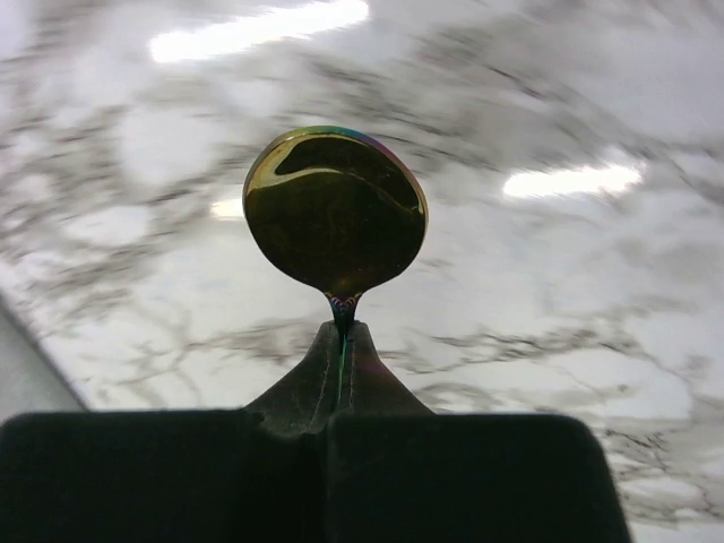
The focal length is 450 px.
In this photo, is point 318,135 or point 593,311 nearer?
point 318,135

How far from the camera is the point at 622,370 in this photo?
0.238m

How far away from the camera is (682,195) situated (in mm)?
187

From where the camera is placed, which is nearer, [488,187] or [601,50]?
[601,50]

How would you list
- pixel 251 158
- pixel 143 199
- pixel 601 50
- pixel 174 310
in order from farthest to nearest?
1. pixel 174 310
2. pixel 143 199
3. pixel 251 158
4. pixel 601 50

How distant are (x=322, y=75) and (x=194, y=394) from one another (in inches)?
10.25

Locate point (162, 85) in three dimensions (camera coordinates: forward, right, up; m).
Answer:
(0.221, -0.102, 0.094)

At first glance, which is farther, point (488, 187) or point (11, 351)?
point (11, 351)

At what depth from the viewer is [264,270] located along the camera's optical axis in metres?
0.265

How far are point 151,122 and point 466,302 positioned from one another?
0.635 feet

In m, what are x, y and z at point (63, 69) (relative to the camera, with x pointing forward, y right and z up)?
(0.230, -0.158, 0.107)

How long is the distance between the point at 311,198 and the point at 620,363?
0.679 feet

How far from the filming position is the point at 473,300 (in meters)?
0.240

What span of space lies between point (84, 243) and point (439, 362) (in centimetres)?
24.3

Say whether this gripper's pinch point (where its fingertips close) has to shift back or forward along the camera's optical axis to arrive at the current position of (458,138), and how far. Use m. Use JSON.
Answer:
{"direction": "forward", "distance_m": 0.050}

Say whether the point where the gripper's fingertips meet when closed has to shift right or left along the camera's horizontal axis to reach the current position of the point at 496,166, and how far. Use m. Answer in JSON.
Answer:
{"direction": "right", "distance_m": 0.065}

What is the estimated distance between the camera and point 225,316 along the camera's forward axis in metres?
0.292

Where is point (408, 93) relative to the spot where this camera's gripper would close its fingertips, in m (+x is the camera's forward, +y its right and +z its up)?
(0.045, 0.025, 0.099)

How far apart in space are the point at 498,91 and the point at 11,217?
316 millimetres

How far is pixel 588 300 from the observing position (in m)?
0.223

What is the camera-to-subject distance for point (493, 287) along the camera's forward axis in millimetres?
233

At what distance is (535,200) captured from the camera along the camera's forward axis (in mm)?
204

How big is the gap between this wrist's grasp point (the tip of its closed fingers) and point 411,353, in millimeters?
128

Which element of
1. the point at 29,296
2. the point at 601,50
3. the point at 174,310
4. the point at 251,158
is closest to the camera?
the point at 601,50

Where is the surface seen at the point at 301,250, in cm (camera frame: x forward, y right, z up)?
(11.8, -1.7, 0.6)

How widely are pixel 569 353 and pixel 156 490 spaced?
247 mm

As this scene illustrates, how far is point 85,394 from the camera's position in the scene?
1.243 feet
